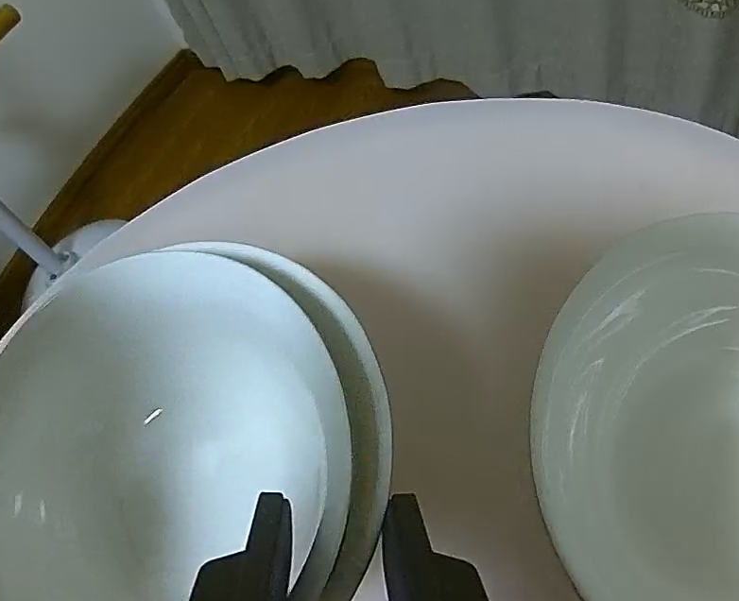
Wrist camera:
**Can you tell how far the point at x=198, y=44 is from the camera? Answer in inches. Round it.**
Roughly 57 in.

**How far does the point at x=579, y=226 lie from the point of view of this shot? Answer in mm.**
Roughly 216 mm.

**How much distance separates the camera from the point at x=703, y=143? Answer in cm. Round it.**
Roughly 22 cm.

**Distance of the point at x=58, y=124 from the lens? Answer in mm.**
Roughly 1321 mm.

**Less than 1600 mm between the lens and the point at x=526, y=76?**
Yes.

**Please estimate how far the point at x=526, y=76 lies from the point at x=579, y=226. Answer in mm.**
Roughly 1077 mm.

